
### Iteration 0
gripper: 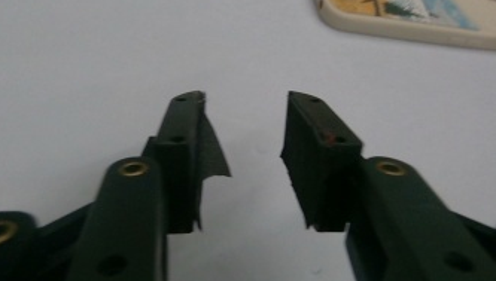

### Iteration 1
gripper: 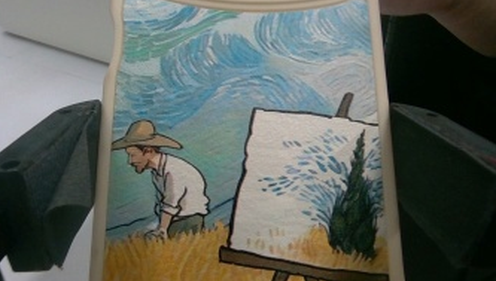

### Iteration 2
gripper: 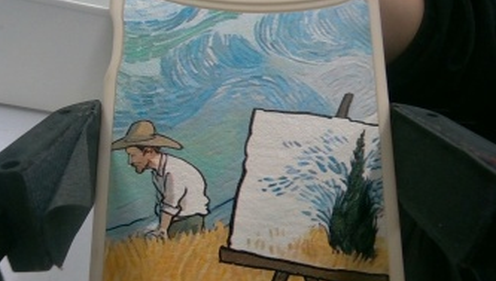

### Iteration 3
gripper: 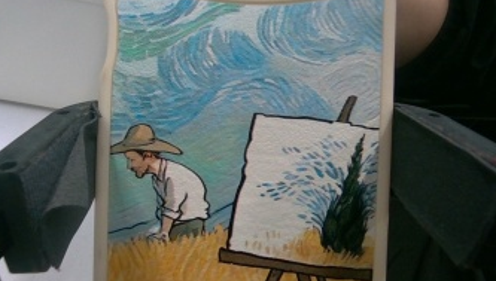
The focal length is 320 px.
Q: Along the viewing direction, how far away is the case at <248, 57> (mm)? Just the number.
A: 83
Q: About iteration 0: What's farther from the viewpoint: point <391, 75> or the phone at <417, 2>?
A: phone at <417, 2>
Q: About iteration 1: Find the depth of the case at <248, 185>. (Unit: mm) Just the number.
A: 82
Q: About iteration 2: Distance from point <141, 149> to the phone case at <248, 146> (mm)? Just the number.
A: 27
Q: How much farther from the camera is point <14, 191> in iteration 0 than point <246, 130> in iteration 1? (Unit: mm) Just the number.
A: 24
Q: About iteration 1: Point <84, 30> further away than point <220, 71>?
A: yes
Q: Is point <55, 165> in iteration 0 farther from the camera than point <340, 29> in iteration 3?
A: yes
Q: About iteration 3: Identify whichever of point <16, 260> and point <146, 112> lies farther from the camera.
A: point <146, 112>
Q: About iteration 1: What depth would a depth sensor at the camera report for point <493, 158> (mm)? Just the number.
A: 68
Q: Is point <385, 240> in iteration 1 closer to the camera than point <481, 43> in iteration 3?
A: yes
